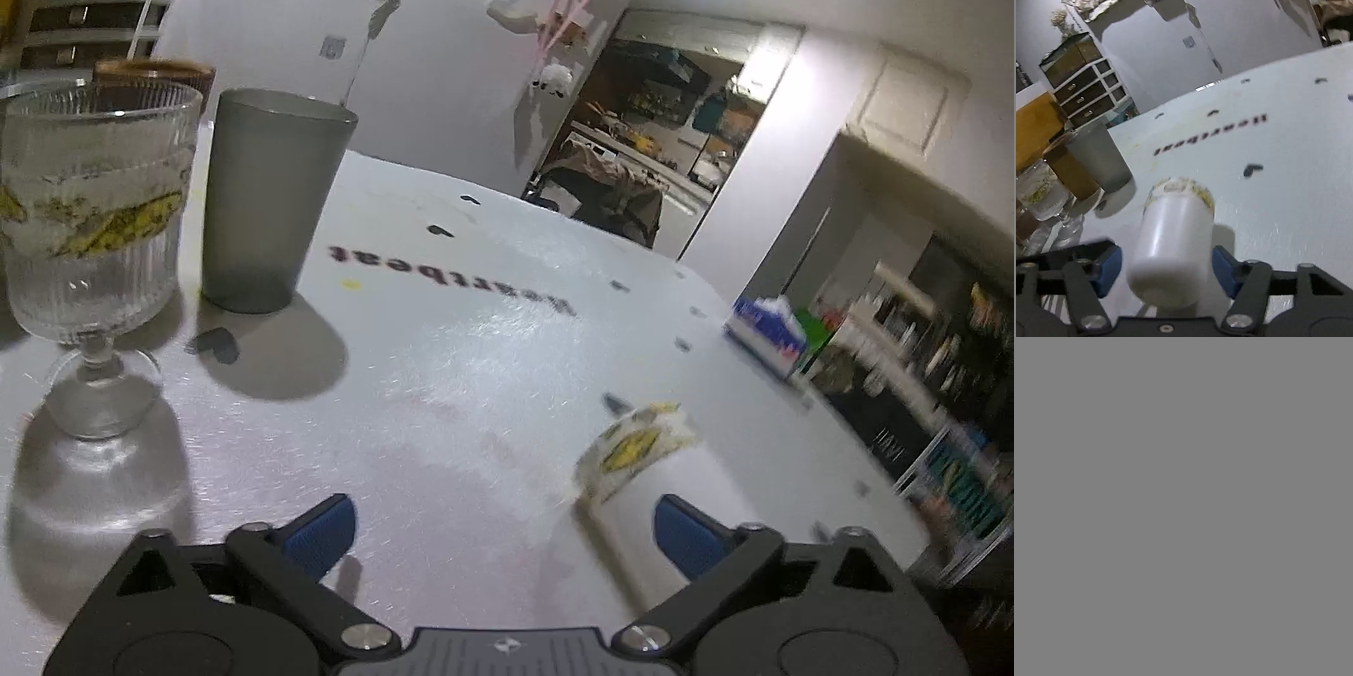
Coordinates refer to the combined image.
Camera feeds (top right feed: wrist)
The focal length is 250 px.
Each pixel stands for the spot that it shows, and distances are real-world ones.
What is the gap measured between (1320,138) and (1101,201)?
35.2 centimetres

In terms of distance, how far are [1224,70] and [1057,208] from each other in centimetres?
114.3

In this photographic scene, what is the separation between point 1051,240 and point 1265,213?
0.355 m

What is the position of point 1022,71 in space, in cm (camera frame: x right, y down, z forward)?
(-113.6, -71.9, 140.3)

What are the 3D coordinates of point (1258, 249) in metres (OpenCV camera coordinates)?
(0.062, 0.066, 0.192)

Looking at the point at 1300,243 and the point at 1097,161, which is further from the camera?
the point at 1097,161

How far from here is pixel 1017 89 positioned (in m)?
1.369

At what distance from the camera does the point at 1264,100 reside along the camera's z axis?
1.439 feet

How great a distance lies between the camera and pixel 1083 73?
46.13 inches

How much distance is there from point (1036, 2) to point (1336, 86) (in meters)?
1.700

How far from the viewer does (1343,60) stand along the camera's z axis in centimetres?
43.6

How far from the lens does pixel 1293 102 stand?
377 mm

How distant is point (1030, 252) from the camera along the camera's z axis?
0.380 metres

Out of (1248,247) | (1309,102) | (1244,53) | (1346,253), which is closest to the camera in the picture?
(1346,253)

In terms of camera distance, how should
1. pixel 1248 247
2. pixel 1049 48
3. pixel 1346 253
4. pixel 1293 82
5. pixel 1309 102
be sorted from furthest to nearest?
pixel 1049 48 > pixel 1293 82 > pixel 1309 102 > pixel 1248 247 > pixel 1346 253

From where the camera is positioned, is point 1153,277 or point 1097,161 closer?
point 1153,277

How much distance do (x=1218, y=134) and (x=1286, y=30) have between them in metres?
0.998

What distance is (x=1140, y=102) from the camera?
1.451 metres

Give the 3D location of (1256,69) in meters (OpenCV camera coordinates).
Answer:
(0.201, -0.277, 0.637)

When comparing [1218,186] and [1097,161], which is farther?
[1097,161]

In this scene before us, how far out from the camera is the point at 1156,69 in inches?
51.66

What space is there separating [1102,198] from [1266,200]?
0.291m

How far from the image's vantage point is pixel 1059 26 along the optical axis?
1.125 metres
